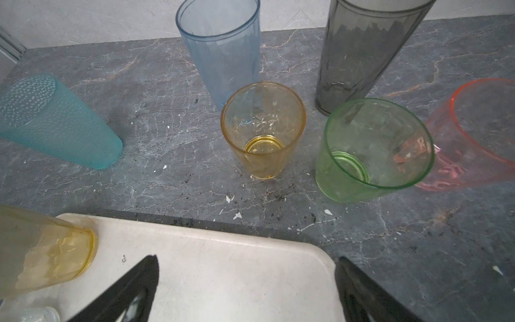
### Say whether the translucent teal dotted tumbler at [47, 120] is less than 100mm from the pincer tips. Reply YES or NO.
NO.

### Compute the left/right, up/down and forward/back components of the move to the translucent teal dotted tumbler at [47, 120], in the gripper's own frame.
216mm left, then 39mm up, then 126mm forward.

